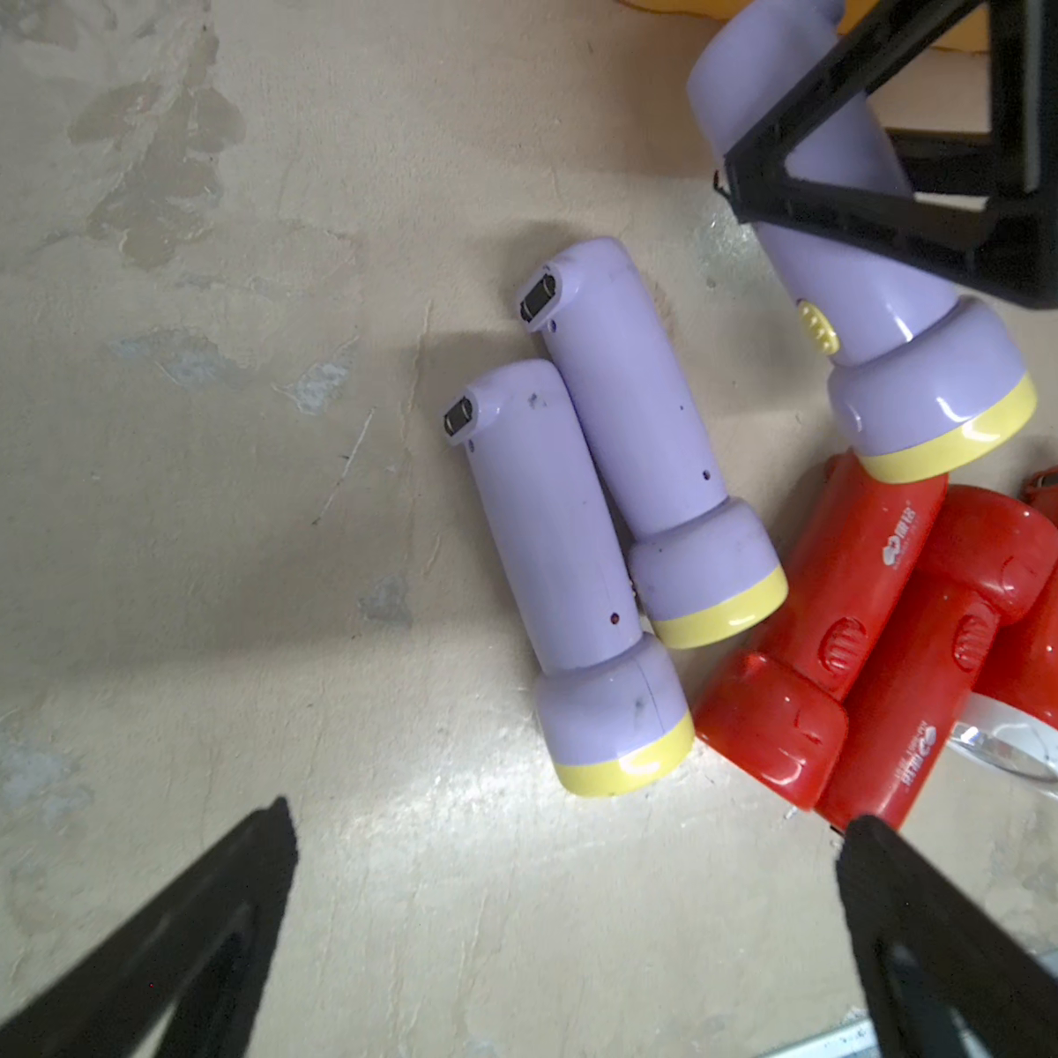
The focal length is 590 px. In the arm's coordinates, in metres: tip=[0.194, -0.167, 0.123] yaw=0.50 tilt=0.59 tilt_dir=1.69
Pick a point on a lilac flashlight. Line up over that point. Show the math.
Lilac flashlight: pixel (706, 563)
Where the gripper would land: (498, 699)
Gap right in the image ≈ 0.056 m
Gap up in the image ≈ 0.042 m
Image right, in the arm's axes = (cos(yaw), sin(yaw)) = (cos(0.50), sin(0.50)) = (0.878, 0.479)
Image up, in the arm's axes = (-sin(yaw), cos(yaw)) = (-0.479, 0.878)
Move = gap right × image right + gap up × image up = 0.056 × (0.878, 0.479) + 0.042 × (-0.479, 0.878) = (0.029, 0.064) m
Target = tip + move = (0.194, -0.167) + (0.029, 0.064) = (0.223, -0.103) m
Length of the move = √(0.029² + 0.064²) = 0.070 m
Lined up before moving (within 0.02 m)? 0.070 ≥ 0.02, so no
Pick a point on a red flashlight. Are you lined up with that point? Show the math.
Red flashlight: pixel (765, 714)
Where the gripper would land: (498, 699)
Gap right in the image ≈ 0.077 m
Gap up in the image ≈ -0.001 m
Image right, in the arm's axes = (cos(yaw), sin(yaw)) = (cos(0.50), sin(0.50)) = (0.878, 0.479)
Image up, in the arm's axes = (-sin(yaw), cos(yaw)) = (-0.479, 0.878)
Move = gap right × image right + gap up × image up = 0.077 × (0.878, 0.479) + (-0.001) × (-0.479, 0.878) = (0.068, 0.036) m
Target = tip + move = (0.194, -0.167) + (0.068, 0.036) = (0.262, -0.131) m
Length of the move = √(0.068² + 0.036²) = 0.077 m
Lined up (within 0.02 m)? 0.077 ≥ 0.02, so no
